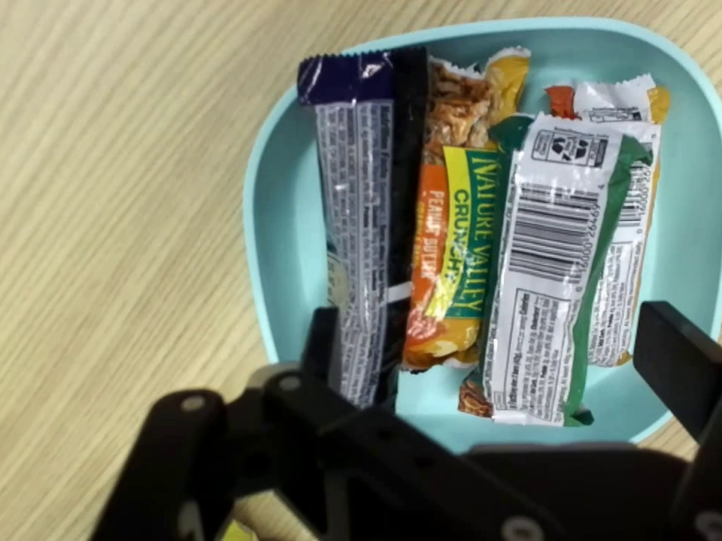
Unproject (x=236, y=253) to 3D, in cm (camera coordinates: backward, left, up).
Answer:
(-24.2, 5.4, 0.7)

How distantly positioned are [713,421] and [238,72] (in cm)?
19.6

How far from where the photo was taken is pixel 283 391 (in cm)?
11.0

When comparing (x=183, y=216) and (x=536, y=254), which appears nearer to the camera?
(x=536, y=254)

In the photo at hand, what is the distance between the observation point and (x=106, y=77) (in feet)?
0.714

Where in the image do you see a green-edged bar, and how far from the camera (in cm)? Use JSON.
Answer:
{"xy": [546, 263], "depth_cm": 18.8}

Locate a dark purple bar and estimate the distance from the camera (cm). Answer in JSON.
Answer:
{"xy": [355, 210], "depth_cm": 18.8}

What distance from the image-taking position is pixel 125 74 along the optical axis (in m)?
0.217

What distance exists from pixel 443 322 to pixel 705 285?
4.28 inches

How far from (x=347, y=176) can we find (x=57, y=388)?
0.592ft

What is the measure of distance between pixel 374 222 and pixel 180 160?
9.2 cm

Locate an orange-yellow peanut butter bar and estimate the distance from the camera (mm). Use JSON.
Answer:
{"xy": [459, 225], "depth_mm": 203}

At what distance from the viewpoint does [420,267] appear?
0.209 metres

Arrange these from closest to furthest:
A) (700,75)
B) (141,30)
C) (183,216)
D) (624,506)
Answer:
(624,506), (700,75), (141,30), (183,216)

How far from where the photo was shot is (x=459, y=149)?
195 millimetres

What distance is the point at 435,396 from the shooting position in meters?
0.263

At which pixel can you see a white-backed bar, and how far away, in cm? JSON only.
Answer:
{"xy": [621, 285], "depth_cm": 21.2}

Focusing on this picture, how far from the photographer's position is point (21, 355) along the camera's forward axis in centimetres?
25.8

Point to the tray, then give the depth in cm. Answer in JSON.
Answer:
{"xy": [699, 225], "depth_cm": 21.6}

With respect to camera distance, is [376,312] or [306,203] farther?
[306,203]

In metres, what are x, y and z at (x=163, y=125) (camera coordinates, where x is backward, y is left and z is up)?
(-0.224, 0.079, 0.058)

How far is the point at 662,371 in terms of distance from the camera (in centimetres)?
14.0
